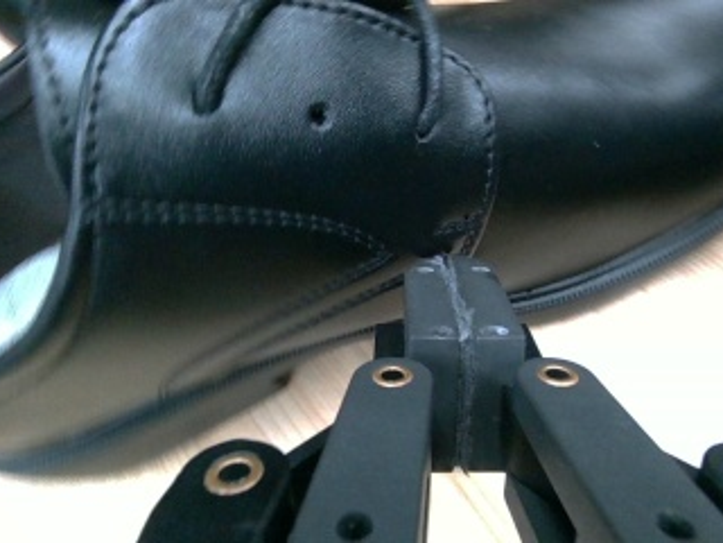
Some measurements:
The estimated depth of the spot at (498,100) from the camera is 10 cm.
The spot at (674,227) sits 13 cm from the camera.
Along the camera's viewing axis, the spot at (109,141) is 8 cm out.
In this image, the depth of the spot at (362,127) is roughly 9 cm.
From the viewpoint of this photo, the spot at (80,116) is 8 cm away.
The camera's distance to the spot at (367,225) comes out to 9 cm.
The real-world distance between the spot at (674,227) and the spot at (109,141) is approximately 14 cm.
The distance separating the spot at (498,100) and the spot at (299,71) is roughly 4 cm.
